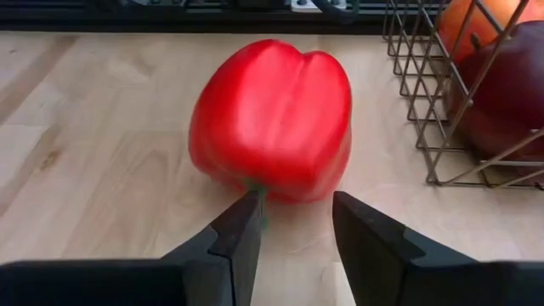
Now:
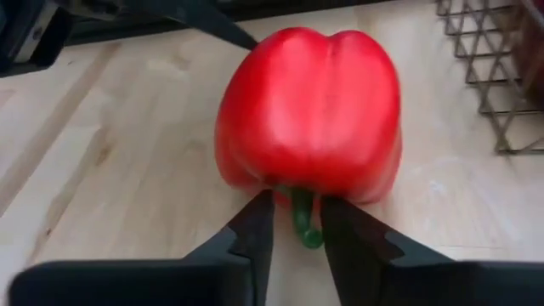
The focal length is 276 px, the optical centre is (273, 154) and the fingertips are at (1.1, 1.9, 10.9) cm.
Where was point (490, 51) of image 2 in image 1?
[427, 93]
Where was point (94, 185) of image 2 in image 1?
[40, 190]
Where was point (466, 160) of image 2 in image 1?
[402, 187]
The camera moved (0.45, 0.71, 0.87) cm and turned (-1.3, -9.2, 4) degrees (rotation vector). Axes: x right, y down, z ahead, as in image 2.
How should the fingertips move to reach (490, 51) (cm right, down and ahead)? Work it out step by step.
In image 1: (427, 93)
Lens distortion: small
Corrected for the turn = (427, 93) rotated by (1.3, 9.2, -4) degrees = (487, 66)
Shift in y = 66 − 51 = 15 px
Pixels from centre = 66 − 154 = -88 px
Depth = (focal length × move down − pixels from centre × move ahead) ÷ shift = (276 × 0.71 − (-88) × 0.87) ÷ 15 = (195.96 − (-76.56)) ÷ 15 = 272.52 ÷ 15 = 18.2 cm
Right of the camera ≈ 14.5 cm
Down from the camera ≈ -6.9 cm
From the fingertips = (right, down, depth) − fingertips = (14.5, -6.9, 18.2) − (1.1, 1.9, 10.9) = (13.4, -8.8, 7.3) cm
Between the fingers? no
